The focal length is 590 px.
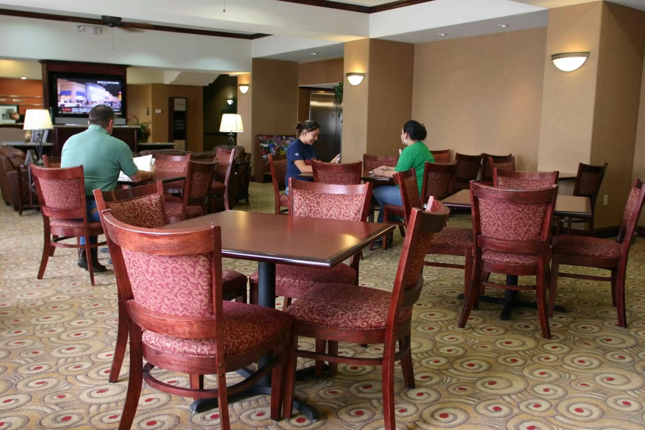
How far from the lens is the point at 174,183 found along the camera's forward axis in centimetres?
664

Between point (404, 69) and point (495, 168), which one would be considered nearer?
point (495, 168)

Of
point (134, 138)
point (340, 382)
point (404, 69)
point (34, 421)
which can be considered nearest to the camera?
point (34, 421)

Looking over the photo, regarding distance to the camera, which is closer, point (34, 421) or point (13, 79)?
point (34, 421)

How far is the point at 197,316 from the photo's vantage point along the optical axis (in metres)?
2.09

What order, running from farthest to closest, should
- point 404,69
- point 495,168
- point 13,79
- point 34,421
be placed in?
point 13,79 > point 404,69 > point 495,168 > point 34,421

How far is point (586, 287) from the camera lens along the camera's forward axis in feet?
16.9

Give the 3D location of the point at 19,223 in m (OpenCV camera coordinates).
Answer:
(-4.03, 0.12, 7.85)

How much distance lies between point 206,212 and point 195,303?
5483 mm

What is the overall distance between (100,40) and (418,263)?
11431mm

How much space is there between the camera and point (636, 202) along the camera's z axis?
4000 mm

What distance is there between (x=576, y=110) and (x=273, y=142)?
26.6 feet

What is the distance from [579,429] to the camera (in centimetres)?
265

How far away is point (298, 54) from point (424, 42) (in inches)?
136

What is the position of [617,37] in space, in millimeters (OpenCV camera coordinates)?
(3459, -2079, 6926)

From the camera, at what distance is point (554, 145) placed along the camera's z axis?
7.27 m

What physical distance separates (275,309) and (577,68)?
18.8ft

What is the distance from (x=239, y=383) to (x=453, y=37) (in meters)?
8.65

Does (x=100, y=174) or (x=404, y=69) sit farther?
(x=404, y=69)

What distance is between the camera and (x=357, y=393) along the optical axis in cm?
299

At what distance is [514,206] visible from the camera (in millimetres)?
3668

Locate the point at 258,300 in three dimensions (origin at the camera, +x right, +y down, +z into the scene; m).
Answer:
(-0.32, 0.42, 2.95)

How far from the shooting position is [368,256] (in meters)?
6.11
